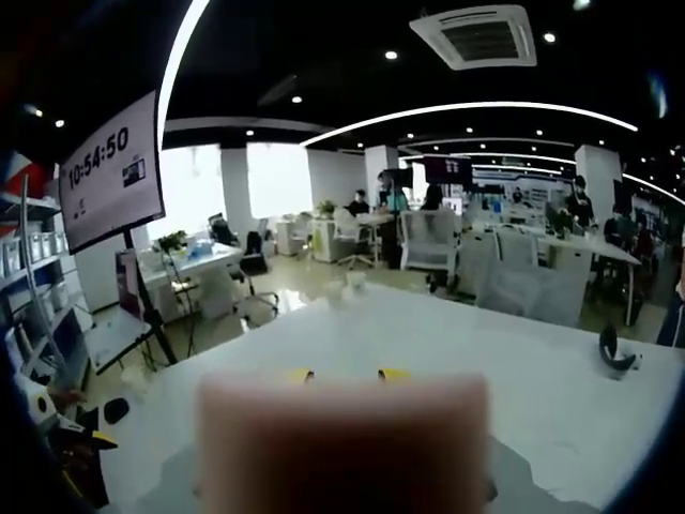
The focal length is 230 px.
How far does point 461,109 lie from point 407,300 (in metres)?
4.404

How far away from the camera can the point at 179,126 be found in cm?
240.2

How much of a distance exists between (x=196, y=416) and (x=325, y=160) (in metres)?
6.140

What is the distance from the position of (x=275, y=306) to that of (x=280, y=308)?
0.226 ft

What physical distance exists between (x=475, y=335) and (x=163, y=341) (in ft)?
3.577

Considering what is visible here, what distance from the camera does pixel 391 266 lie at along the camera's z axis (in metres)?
3.592

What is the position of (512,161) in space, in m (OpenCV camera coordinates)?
(4.426, -2.811, 4.396)

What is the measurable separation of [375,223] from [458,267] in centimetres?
177.4

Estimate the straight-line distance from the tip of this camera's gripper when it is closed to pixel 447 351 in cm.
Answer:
50.4

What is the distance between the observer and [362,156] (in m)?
6.344

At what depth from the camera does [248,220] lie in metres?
4.625

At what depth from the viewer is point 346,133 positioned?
4954 mm

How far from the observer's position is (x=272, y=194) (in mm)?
4898

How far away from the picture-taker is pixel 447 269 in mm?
1787

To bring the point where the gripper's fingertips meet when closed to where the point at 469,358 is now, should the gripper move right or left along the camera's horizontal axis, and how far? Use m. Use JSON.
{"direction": "right", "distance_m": 0.302}

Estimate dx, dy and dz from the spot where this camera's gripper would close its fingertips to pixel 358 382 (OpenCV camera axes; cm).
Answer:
(1.4, 21.0, 33.8)

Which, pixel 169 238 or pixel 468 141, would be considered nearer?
pixel 169 238

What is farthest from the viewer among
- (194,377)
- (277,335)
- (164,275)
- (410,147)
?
(410,147)

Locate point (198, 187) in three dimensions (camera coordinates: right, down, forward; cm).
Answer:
(-299.7, -157.6, 366.8)

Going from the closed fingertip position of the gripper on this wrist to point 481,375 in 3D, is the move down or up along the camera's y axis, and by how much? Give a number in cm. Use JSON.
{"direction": "down", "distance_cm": 20.2}

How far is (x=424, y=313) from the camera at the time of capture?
737 mm

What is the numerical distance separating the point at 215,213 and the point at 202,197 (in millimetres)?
456

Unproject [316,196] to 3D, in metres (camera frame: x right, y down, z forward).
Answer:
(-0.786, -1.776, 5.578)

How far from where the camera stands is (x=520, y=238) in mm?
1199

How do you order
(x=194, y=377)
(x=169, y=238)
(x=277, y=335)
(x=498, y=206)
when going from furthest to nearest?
(x=498, y=206), (x=169, y=238), (x=277, y=335), (x=194, y=377)

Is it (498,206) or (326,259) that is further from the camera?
(498,206)

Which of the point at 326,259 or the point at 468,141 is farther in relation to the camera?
the point at 468,141
